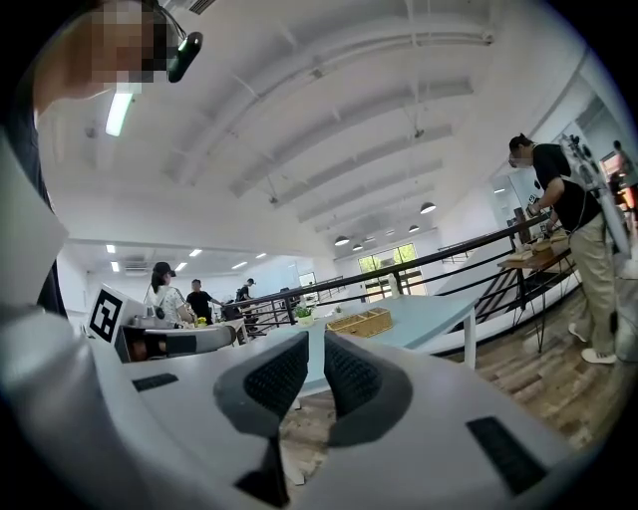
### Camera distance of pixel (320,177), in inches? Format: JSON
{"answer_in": 149.7}

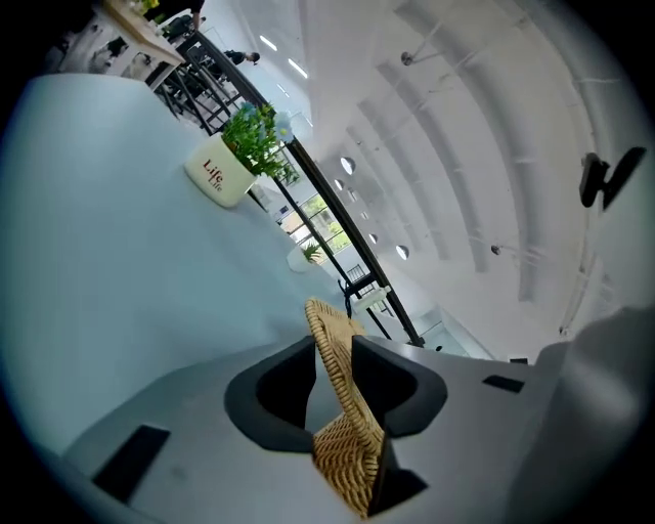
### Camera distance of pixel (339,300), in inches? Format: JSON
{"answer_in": 24.8}

